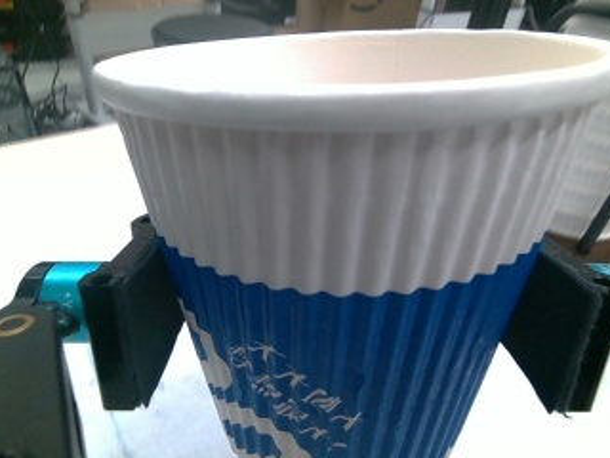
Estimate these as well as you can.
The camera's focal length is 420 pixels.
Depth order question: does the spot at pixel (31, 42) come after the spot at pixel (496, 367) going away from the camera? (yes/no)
yes

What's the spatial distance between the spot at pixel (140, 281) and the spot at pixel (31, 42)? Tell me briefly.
Estimated: 254.7 centimeters.

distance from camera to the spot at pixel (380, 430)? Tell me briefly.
Maybe 7.5 centimeters.

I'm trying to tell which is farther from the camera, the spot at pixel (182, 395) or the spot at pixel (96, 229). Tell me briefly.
The spot at pixel (96, 229) lies farther out.

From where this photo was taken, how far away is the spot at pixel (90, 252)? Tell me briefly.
Roughly 22.5 centimeters from the viewpoint.

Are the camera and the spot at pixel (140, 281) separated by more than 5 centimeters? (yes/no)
yes

